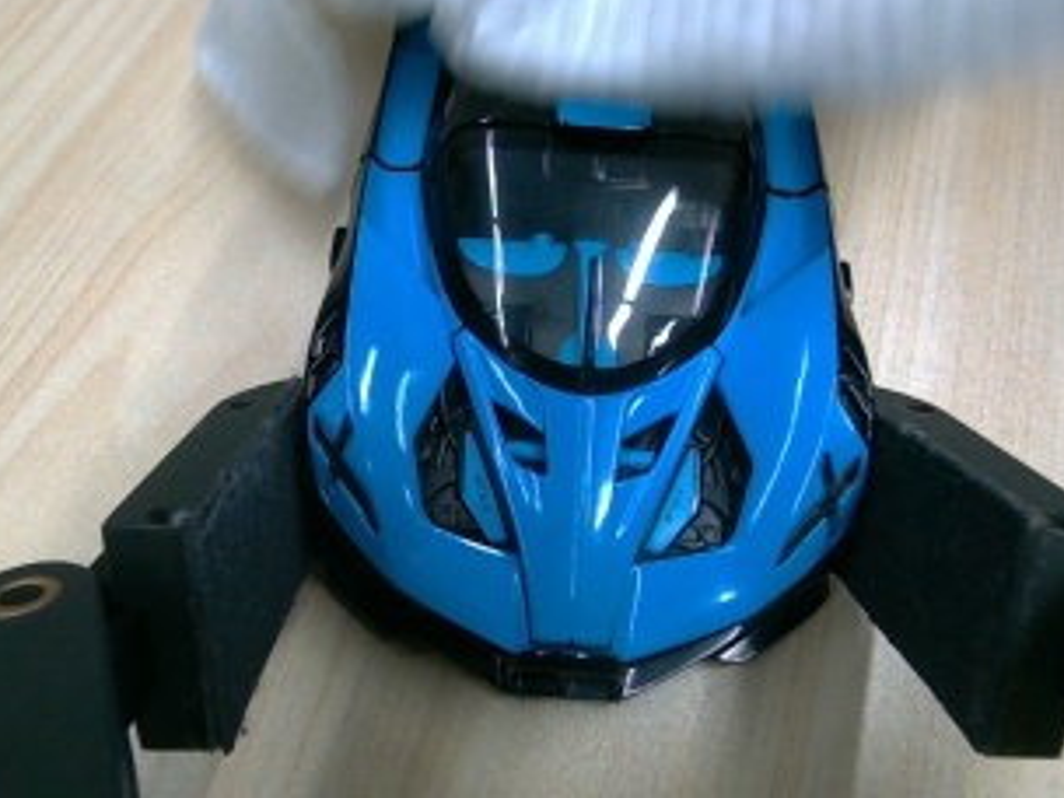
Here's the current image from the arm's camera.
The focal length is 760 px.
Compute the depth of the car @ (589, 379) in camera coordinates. Looks like 7.9 cm.
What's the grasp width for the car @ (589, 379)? About 6.0 cm.
